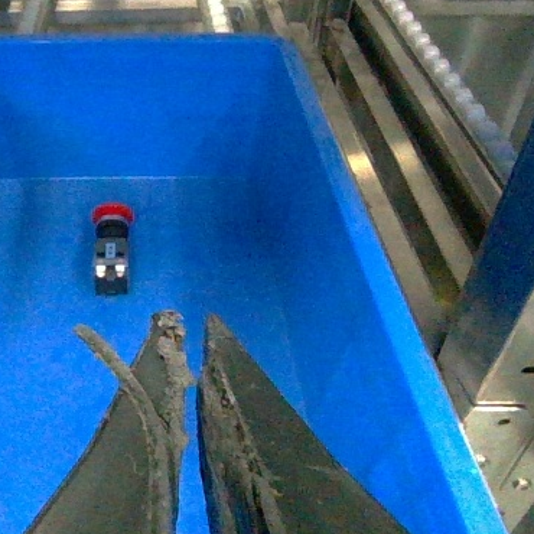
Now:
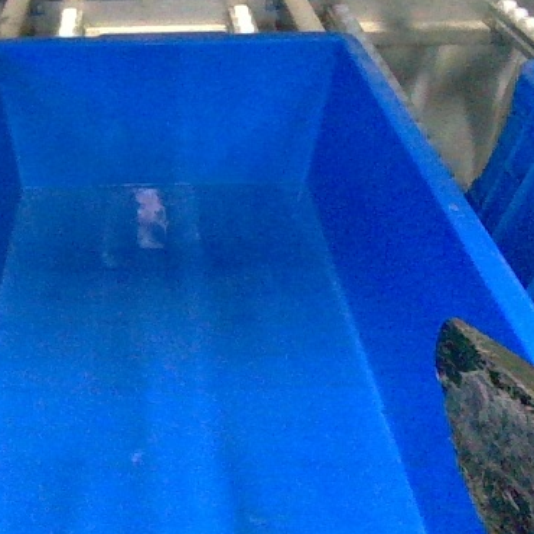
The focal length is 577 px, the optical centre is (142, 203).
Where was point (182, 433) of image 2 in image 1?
hidden
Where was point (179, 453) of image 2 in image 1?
hidden
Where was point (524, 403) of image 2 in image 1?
on the gripper
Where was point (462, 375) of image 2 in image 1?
on the gripper
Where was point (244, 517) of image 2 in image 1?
out of view
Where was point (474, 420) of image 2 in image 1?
on the gripper
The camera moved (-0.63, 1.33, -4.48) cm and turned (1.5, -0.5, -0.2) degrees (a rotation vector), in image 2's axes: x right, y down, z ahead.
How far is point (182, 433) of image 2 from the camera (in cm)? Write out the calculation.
Match in image 1: hidden, so can't triangulate
Depth by eye ≈ 42.9 cm
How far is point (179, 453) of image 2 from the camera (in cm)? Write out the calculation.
Match in image 1: hidden, so can't triangulate
Depth by eye ≈ 41.6 cm
